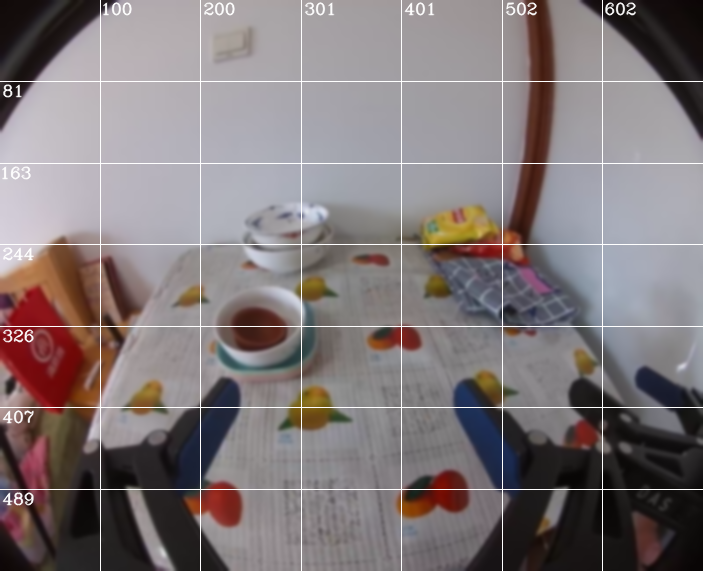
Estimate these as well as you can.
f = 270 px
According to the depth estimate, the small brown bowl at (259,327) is 34 cm from the camera.
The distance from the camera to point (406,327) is 43 cm.
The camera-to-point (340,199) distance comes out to 64 cm.
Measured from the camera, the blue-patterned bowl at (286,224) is 61 cm away.
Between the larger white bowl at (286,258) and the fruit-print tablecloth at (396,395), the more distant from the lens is the larger white bowl.
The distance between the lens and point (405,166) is 60 cm.
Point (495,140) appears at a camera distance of 56 cm.
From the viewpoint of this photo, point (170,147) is 48 cm away.
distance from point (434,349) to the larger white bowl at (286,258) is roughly 31 cm
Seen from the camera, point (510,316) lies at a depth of 42 cm.
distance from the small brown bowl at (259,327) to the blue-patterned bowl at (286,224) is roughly 35 cm
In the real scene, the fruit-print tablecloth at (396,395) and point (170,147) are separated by 73 cm, point to point.
